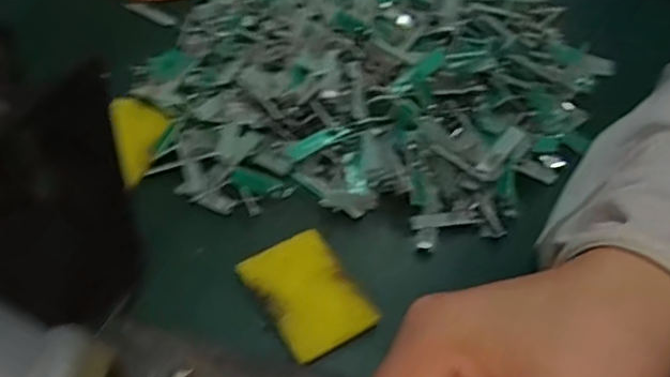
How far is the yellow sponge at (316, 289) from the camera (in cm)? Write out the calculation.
Edges: (274, 245), (343, 345)
Actual span: about 5.4 cm
Span in pixels = sqrt((343 - 274)^2 + (345 - 245)^2) = 121 px
Focal length: about 640 px
Depth = focal length * actual span / span in pixels = 640 * 5.4 / 121 = 28.6 cm
